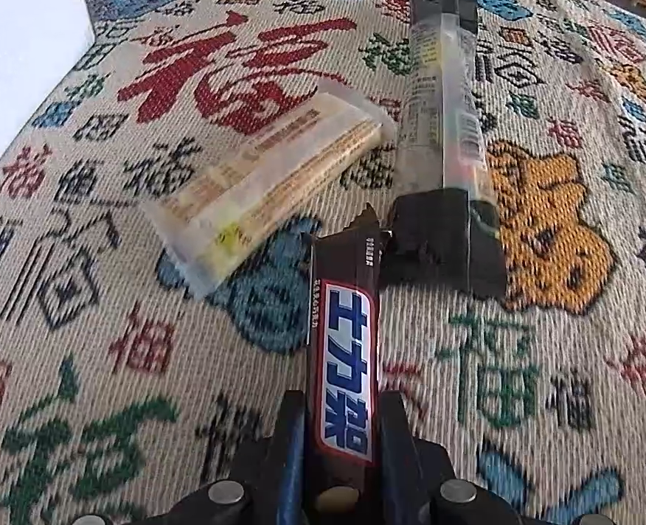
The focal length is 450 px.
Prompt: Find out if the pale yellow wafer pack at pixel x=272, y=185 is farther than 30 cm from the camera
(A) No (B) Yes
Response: (A) No

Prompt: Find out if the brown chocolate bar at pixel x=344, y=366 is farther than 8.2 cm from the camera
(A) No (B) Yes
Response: (B) Yes

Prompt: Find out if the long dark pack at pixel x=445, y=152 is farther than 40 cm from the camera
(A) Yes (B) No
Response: (B) No

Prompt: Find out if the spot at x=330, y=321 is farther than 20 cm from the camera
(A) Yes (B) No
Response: (B) No

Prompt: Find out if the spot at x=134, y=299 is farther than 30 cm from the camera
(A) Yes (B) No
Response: (B) No

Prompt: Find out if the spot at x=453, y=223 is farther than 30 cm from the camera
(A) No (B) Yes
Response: (A) No

